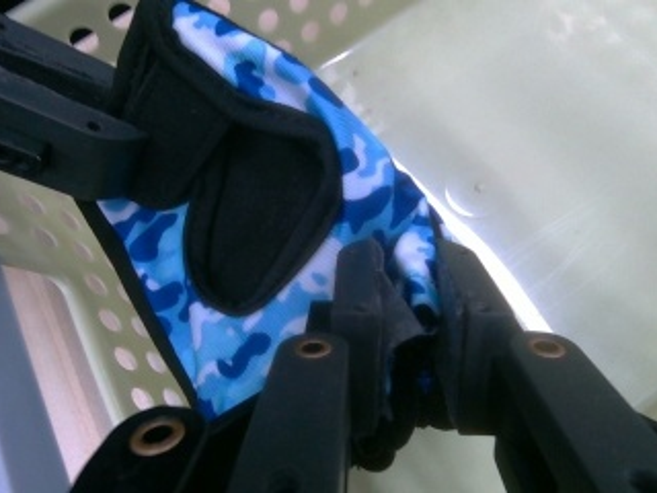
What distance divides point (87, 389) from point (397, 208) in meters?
0.10

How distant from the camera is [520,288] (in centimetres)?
15.7

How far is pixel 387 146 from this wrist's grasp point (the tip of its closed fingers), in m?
0.09

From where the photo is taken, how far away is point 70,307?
143 millimetres

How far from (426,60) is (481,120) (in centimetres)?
4.0

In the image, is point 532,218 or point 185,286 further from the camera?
point 532,218

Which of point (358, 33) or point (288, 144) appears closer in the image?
point (288, 144)

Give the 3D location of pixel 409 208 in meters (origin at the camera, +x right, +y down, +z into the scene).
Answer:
(0.016, -0.007, 0.087)

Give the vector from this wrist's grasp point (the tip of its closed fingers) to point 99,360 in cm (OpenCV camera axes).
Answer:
(-8.5, 2.7, 2.6)

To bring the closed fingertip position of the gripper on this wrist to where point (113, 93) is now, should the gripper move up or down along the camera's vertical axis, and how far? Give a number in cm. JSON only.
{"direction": "up", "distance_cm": 3.9}

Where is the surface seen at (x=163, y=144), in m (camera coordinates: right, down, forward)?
(-0.034, -0.021, 0.096)

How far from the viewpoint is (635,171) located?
6.33 inches

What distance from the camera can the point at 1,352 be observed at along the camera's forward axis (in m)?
0.11

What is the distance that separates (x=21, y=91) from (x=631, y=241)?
186 mm

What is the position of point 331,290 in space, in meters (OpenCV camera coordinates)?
(0.001, 0.009, 0.087)

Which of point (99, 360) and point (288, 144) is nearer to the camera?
point (288, 144)

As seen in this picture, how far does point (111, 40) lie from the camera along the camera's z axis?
0.16m

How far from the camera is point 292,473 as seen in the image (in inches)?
1.80

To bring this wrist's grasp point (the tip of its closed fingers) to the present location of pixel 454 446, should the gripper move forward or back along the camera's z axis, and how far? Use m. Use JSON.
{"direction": "forward", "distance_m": 0.035}

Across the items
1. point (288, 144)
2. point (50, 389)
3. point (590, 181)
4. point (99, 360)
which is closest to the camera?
point (288, 144)

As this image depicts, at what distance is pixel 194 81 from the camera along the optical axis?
88mm

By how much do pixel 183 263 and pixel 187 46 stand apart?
1.75 inches

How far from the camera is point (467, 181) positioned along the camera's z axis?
176 mm

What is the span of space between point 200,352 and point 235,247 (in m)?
0.02

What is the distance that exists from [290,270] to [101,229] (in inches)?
2.35

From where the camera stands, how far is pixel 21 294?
128 mm

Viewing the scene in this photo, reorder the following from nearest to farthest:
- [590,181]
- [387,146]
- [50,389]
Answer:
1. [50,389]
2. [590,181]
3. [387,146]
